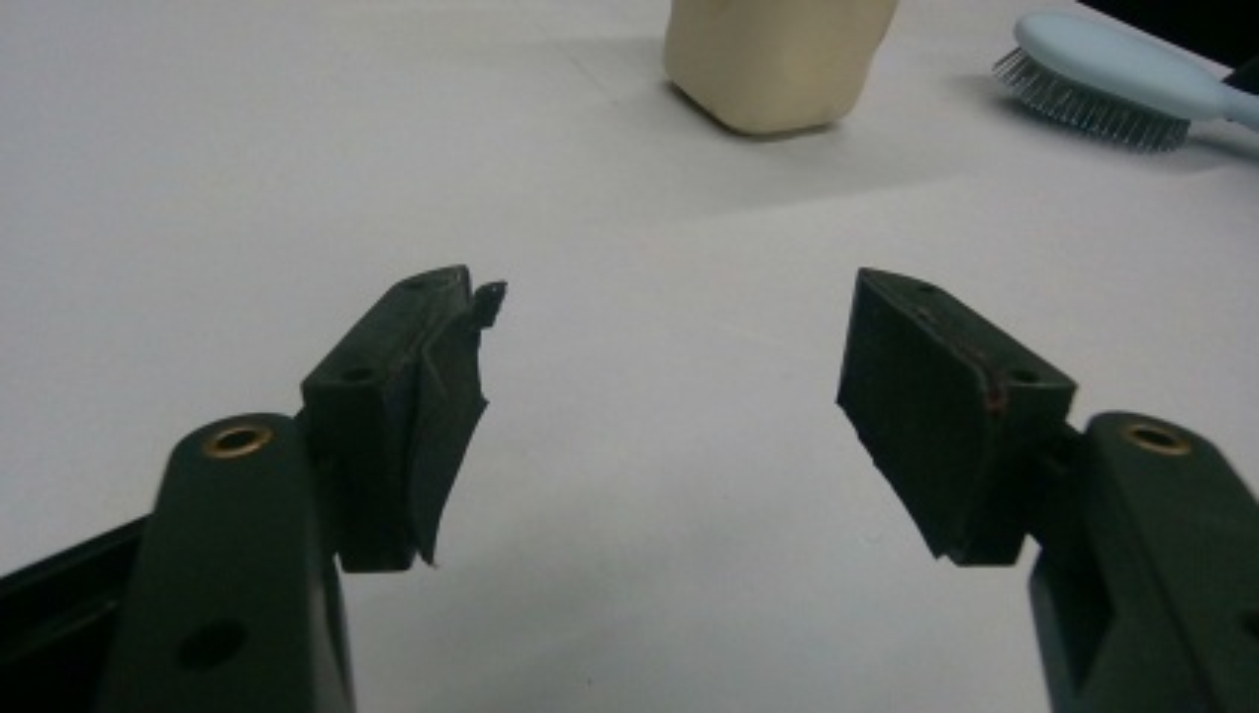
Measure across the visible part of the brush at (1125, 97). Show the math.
Physical size ≈ 5.9 cm
Opposite edges: (1107, 142), (1148, 43)
Apparent size = √((1148 − 1107)² + (142 − 43)²) = 107 px
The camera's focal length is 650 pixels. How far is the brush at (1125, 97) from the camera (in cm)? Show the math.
Distance from the camera = focal length × physical size / apparent size = 650 × 5.9 / 107 = 35.8 cm
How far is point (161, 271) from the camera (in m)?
0.188
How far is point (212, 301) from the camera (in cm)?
18.2
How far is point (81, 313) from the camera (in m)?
0.173
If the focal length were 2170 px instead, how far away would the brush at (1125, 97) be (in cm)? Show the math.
Distance from the camera = focal length × physical size / apparent size = 2170 × 5.9 / 107 = 119.7 cm
